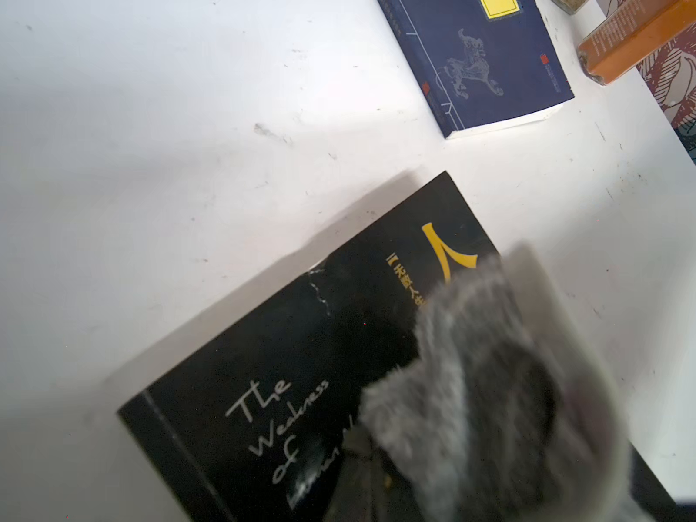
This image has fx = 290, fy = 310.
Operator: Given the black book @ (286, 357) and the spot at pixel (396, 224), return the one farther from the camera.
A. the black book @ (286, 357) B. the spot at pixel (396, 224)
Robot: B
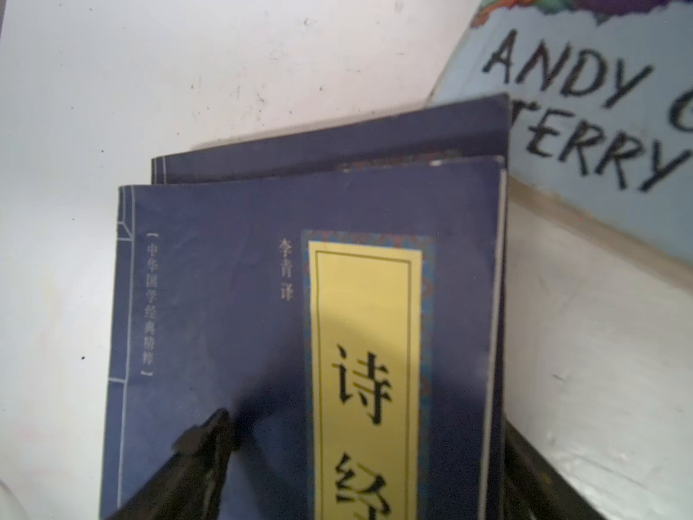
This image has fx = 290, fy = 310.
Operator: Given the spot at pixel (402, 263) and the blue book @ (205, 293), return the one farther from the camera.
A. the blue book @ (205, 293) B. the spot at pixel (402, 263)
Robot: A
